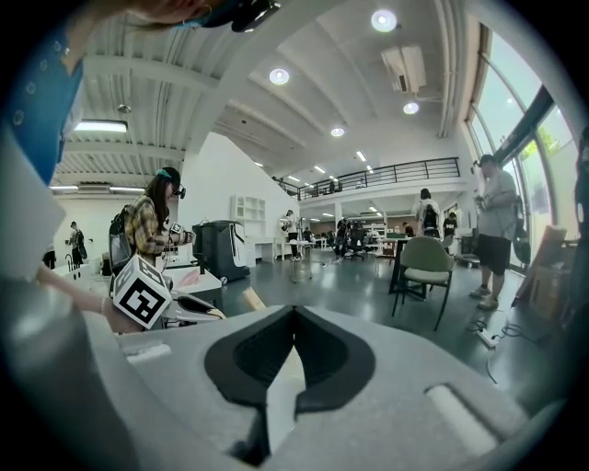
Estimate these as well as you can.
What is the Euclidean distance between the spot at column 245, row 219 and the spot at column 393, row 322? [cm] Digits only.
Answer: 368.1
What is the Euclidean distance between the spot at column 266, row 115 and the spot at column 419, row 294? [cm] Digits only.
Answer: 773.5
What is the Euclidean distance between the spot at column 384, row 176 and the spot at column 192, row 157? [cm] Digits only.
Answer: 643.9
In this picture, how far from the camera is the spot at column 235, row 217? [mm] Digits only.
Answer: 3354
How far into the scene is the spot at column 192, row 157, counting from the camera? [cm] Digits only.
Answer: 206.0
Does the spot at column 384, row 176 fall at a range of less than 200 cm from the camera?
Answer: No
